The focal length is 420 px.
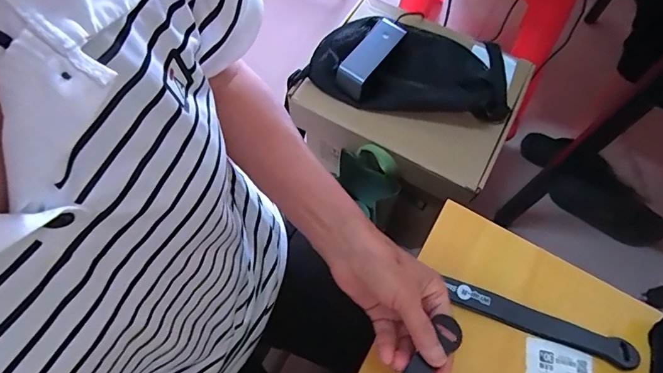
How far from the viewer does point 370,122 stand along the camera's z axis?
0.65 meters

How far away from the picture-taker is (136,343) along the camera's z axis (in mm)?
268

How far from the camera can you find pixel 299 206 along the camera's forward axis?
1.173 ft

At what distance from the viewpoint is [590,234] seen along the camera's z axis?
0.99 meters

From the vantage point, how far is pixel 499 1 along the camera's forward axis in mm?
1259

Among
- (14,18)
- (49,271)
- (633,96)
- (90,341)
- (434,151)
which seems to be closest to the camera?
(14,18)

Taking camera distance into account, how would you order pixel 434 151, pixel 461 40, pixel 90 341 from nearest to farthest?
1. pixel 90 341
2. pixel 434 151
3. pixel 461 40

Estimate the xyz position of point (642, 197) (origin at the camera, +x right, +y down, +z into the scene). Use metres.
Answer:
(0.768, 0.028, 1.036)

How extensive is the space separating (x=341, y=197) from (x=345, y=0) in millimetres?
1139

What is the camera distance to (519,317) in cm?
39.2

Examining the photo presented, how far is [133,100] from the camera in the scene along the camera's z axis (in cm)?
20.9

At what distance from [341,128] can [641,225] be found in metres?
0.79

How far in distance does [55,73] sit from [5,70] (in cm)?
1.5

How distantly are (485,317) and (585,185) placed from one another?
0.78 metres

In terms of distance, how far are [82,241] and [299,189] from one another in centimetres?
17.8

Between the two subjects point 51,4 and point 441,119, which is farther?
point 441,119

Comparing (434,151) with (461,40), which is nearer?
(434,151)

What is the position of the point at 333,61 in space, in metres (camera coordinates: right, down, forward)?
(0.003, -0.197, 0.666)

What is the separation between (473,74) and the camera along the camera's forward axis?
0.66m

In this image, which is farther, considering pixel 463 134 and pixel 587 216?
pixel 587 216

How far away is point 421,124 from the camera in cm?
64.3

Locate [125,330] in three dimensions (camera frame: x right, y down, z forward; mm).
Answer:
(-120, 84, 248)

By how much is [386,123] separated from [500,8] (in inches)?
35.00
